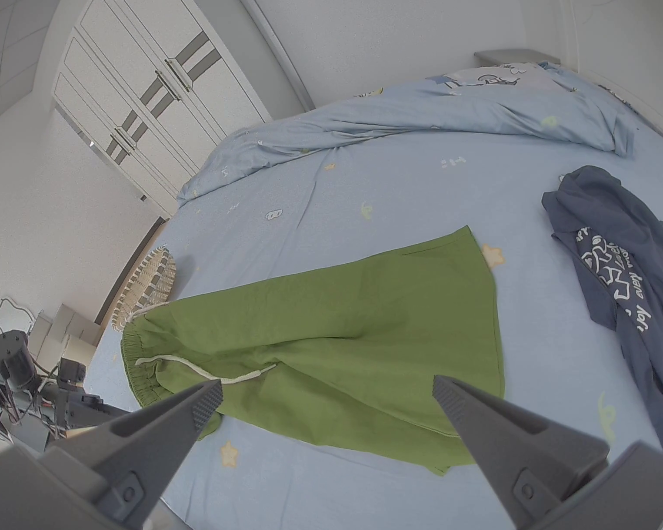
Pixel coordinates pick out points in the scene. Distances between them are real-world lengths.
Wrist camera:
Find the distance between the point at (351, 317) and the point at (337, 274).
5.1 centimeters
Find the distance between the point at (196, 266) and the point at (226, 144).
85.9 centimeters
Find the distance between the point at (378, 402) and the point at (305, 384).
8.0 centimeters
